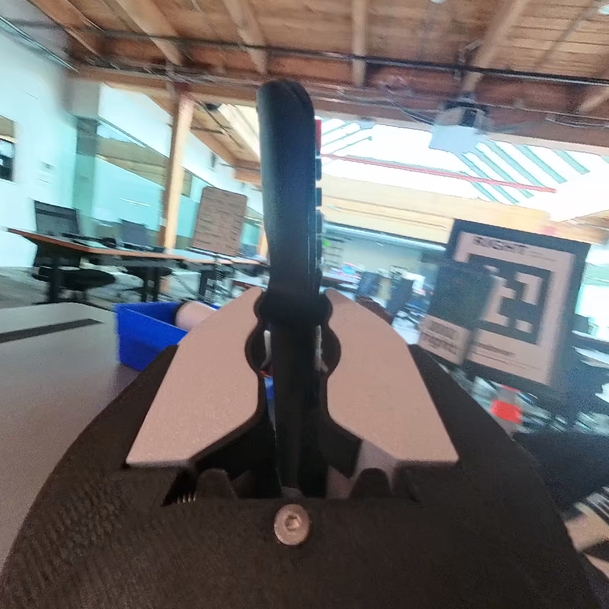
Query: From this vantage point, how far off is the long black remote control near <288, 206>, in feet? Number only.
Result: 0.3
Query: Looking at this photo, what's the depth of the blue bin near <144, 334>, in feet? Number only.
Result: 1.6
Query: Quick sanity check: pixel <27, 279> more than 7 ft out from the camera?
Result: Yep.
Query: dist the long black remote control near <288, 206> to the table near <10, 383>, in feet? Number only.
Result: 1.7
